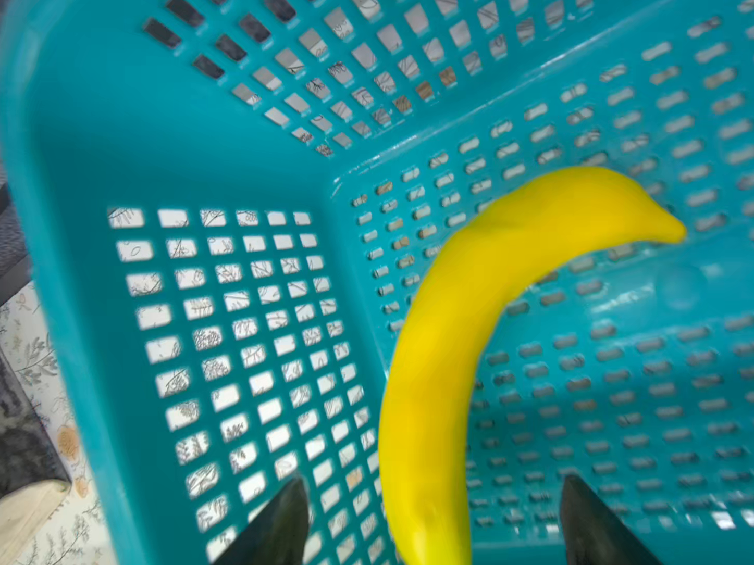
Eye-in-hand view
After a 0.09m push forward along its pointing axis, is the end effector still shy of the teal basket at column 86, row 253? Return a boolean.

false

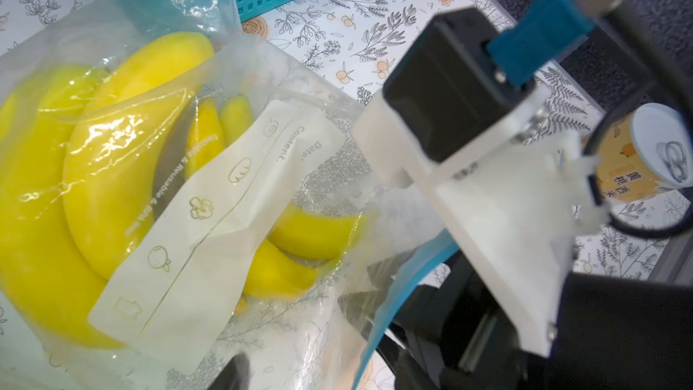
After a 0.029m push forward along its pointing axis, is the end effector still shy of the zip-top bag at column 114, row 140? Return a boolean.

true

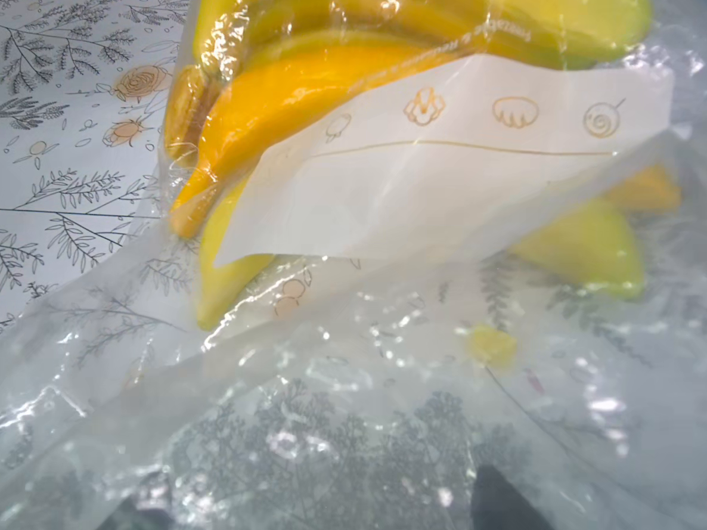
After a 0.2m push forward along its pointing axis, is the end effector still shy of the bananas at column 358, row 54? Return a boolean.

false

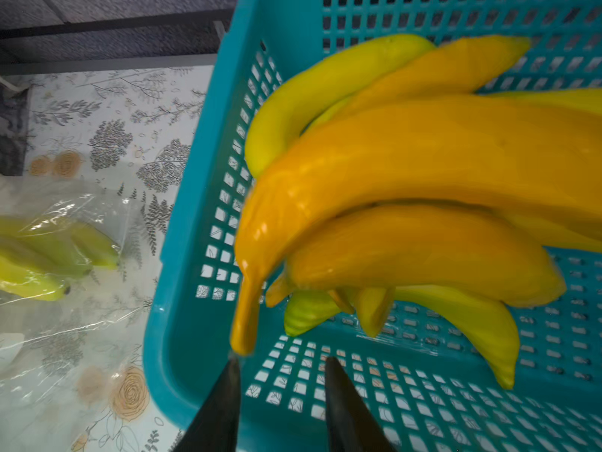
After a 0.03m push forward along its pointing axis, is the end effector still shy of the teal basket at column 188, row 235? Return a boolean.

true

